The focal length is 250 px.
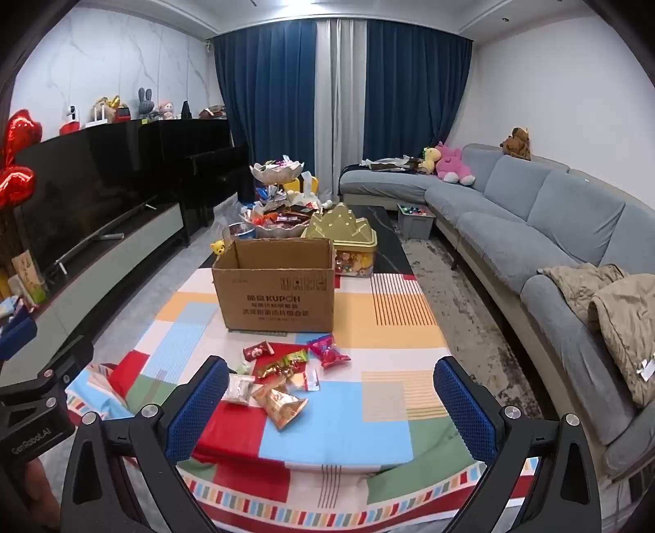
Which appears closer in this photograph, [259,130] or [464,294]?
[464,294]

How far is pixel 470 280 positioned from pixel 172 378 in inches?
62.00

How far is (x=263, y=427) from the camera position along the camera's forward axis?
0.334 meters

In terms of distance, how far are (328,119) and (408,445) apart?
9.455ft

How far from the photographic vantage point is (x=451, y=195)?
1.621 m

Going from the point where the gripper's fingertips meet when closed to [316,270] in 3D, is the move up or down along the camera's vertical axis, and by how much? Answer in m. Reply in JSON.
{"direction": "up", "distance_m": 0.057}

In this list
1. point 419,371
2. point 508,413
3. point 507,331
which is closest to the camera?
point 508,413

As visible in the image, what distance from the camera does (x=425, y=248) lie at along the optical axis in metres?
1.788

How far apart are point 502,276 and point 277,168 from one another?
967 millimetres

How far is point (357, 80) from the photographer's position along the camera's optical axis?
2.117 metres

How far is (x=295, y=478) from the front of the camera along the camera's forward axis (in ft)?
0.985

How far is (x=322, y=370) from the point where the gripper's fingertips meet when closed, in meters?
0.330

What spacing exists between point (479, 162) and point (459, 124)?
781mm

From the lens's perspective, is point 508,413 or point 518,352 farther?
point 518,352

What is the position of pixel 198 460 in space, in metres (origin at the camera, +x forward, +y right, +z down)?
(0.298, -0.220, 0.294)

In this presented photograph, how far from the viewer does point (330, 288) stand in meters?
0.450

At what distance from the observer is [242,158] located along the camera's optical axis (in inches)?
96.17

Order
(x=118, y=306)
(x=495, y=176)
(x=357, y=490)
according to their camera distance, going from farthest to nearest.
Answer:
1. (x=495, y=176)
2. (x=118, y=306)
3. (x=357, y=490)

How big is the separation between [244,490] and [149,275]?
1.726 m

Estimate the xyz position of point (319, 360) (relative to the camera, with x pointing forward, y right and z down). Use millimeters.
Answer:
(457, -22, 145)

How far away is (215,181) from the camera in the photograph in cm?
196.7

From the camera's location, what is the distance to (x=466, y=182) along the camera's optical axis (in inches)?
79.36

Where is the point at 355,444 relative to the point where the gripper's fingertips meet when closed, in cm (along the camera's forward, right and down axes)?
(18.5, 3.5, 20.1)

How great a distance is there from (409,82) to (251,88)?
1.770 m

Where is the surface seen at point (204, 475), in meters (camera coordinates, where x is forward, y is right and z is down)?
(0.280, -0.206, 0.312)

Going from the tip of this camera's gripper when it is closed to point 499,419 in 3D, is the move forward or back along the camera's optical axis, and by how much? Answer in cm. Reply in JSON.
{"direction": "back", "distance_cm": 6.9}

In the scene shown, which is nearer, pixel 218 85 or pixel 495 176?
pixel 495 176
